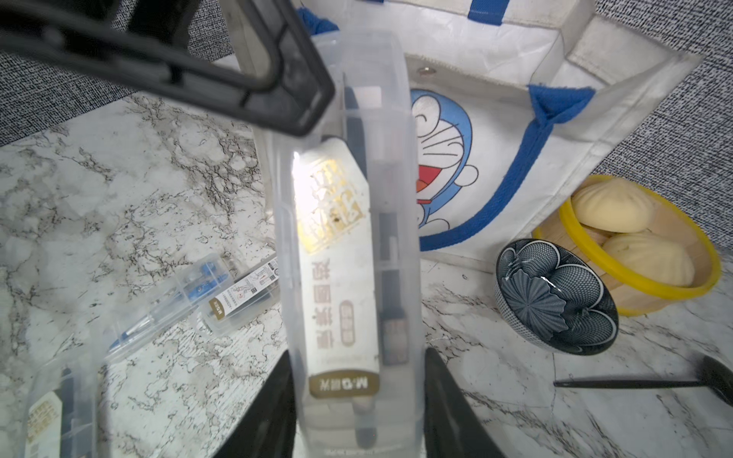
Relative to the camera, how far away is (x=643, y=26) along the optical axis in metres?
0.32

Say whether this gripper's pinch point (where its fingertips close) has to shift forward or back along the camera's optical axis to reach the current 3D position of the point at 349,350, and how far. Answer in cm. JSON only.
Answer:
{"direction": "back", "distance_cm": 2.4}

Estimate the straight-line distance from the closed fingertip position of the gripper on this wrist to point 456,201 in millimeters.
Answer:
206

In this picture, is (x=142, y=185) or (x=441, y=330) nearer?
(x=441, y=330)

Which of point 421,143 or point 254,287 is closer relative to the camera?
point 421,143

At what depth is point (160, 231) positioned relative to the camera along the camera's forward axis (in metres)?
0.33

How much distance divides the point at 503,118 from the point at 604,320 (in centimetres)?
22.0

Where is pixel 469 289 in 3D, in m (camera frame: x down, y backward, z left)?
(0.077, -0.316, -0.139)

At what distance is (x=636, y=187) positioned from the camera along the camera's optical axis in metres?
0.31

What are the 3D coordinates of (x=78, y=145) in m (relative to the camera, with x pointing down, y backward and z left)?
(-0.111, -0.401, 0.437)

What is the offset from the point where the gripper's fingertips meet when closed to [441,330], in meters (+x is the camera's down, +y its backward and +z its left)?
(0.062, -0.191, -0.094)

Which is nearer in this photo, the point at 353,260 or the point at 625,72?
the point at 353,260

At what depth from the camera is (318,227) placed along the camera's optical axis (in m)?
0.07

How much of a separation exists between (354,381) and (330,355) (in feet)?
0.03

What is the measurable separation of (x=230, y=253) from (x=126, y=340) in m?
0.12

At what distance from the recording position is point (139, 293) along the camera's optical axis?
0.28 meters

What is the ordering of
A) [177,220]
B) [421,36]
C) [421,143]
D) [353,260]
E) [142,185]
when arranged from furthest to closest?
1. [142,185]
2. [177,220]
3. [421,36]
4. [421,143]
5. [353,260]

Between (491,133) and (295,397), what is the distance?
0.22 meters

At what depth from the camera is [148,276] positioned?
296mm

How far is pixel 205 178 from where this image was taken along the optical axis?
0.38 meters

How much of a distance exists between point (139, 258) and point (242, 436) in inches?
13.28

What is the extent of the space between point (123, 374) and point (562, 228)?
496 millimetres

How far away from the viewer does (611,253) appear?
30.4 centimetres

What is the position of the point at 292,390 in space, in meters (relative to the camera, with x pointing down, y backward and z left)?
(0.051, -0.083, 0.021)

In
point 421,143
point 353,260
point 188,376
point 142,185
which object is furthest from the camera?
point 142,185

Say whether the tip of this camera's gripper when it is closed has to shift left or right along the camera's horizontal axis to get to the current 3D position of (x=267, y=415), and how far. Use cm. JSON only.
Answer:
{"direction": "left", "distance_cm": 2.5}

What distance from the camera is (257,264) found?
1.035 ft
